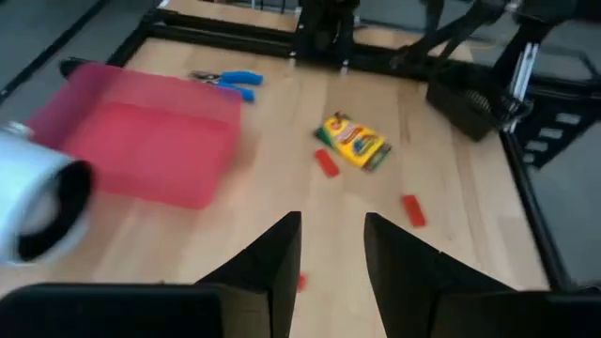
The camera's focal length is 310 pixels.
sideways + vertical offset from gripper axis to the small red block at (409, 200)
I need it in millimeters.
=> right by 146 mm / down by 137 mm
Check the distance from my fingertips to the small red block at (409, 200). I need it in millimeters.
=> 371 mm
